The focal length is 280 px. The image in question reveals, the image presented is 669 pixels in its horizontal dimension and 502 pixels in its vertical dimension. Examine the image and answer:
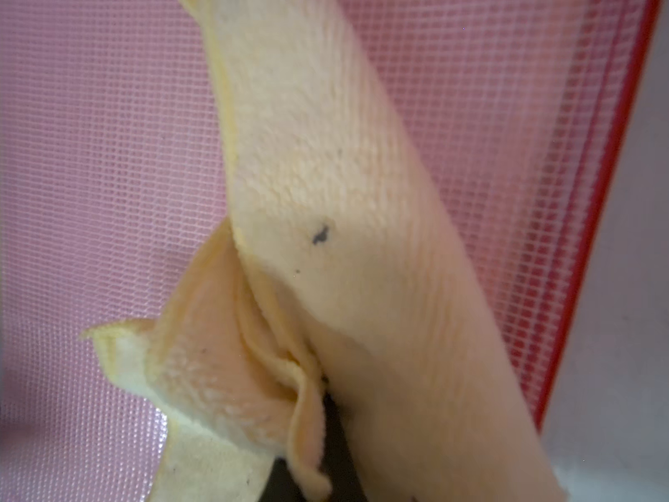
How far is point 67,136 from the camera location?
0.402 feet

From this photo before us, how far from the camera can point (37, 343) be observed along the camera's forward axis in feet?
0.46

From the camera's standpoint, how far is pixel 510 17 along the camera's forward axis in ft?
0.27

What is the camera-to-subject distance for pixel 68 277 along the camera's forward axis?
0.425 ft

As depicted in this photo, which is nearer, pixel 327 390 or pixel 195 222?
pixel 327 390

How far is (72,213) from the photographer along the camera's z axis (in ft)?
0.41

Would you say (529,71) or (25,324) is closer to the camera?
(529,71)

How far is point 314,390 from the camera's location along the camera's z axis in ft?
0.23

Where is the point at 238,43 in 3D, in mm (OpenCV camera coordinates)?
(-22, -45, 64)

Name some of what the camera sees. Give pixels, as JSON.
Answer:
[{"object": "cloth", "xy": [323, 174]}]

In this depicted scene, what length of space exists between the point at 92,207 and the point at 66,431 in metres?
0.11

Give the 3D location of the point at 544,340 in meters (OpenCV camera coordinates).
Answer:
(0.067, 0.026, 0.092)

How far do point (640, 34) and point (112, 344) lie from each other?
0.18 m

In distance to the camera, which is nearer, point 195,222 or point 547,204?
point 547,204

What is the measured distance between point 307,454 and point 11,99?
0.20m

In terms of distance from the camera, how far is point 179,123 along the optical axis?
10.7 cm

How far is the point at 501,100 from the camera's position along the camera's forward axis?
0.08 m

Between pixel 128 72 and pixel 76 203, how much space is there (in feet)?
0.20
